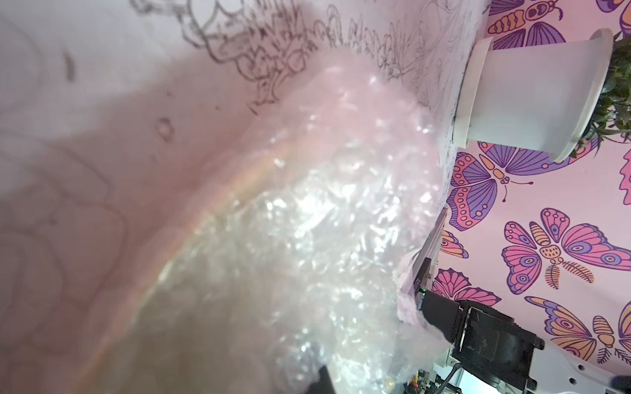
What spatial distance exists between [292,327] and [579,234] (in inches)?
27.66

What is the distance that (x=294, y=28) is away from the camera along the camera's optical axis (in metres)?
0.07

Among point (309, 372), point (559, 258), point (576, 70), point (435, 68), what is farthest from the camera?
point (559, 258)

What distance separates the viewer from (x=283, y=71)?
0.222 ft

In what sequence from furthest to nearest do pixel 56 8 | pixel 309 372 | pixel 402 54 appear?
1. pixel 402 54
2. pixel 309 372
3. pixel 56 8

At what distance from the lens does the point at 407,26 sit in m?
0.14

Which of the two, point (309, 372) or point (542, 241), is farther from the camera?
point (542, 241)

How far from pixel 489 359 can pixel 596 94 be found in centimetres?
33.5

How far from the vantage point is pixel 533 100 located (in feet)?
1.15

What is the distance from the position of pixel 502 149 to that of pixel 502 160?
23 millimetres

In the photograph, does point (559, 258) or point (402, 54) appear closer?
point (402, 54)

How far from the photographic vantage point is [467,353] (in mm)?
363

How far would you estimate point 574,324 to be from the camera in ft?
1.90

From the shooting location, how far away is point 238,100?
0.06 metres

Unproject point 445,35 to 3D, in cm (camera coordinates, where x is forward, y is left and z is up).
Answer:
(19.9, -10.0, 11.8)

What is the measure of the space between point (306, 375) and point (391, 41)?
13.5cm

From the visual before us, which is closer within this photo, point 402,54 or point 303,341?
point 303,341

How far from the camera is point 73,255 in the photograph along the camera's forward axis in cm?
3.9

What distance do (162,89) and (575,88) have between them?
18.15 inches

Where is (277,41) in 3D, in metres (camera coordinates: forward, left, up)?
(0.064, 0.010, 0.038)

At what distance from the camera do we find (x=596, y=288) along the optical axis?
54.2cm

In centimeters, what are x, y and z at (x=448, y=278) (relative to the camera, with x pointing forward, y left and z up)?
(69.9, -35.3, -20.4)

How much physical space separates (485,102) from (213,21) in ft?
1.43
